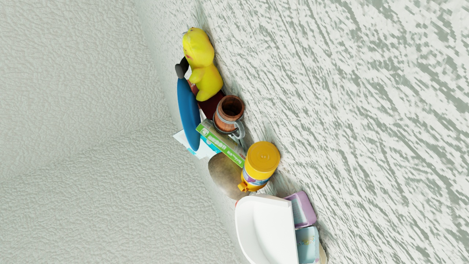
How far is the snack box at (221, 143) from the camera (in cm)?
97.5
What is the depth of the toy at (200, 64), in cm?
94.4
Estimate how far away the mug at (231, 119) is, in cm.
90.4
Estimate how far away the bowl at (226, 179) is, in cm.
103.0
